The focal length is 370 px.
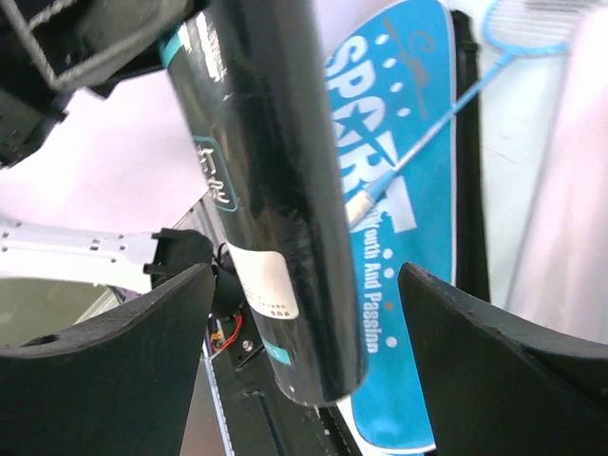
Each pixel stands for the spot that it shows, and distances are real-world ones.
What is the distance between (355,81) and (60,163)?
530mm

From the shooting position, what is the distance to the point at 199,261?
45.4cm

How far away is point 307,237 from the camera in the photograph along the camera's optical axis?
0.170m

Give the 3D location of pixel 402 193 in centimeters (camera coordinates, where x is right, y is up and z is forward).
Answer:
(11.4, 4.5, 45.1)

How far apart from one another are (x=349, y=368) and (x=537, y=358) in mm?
166

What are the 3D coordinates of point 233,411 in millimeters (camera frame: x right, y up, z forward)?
(-91, -222, 450)

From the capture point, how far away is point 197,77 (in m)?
0.135

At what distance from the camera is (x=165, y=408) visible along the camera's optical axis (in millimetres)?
100

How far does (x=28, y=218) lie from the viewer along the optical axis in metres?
0.673

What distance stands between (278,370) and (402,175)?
0.317 meters

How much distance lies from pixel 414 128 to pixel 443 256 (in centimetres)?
19.7

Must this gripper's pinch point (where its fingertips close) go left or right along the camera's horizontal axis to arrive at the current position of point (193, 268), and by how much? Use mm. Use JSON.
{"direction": "left", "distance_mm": 41}

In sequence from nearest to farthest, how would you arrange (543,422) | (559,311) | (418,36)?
1. (543,422)
2. (559,311)
3. (418,36)

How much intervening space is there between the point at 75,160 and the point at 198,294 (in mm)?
652

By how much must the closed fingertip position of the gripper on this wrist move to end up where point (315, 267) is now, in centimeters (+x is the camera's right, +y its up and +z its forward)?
(0.5, -0.1, 2.8)

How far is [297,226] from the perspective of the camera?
16.5 cm

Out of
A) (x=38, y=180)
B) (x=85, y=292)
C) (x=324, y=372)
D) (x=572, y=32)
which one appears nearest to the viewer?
(x=324, y=372)

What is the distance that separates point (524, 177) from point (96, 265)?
475 millimetres

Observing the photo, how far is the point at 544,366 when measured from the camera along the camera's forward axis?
0.058 metres

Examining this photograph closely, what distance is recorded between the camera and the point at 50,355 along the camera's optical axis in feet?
0.203

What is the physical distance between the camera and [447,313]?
0.098 meters

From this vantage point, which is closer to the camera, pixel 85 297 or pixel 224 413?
pixel 224 413

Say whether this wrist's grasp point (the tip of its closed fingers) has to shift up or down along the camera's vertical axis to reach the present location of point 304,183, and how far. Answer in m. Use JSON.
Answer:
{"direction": "up", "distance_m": 0.036}

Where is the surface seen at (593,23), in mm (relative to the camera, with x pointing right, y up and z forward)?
(269, 195, 348)

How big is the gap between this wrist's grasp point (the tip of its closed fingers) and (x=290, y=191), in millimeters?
35

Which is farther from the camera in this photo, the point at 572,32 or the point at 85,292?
the point at 85,292

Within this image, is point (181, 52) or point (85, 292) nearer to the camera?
point (181, 52)
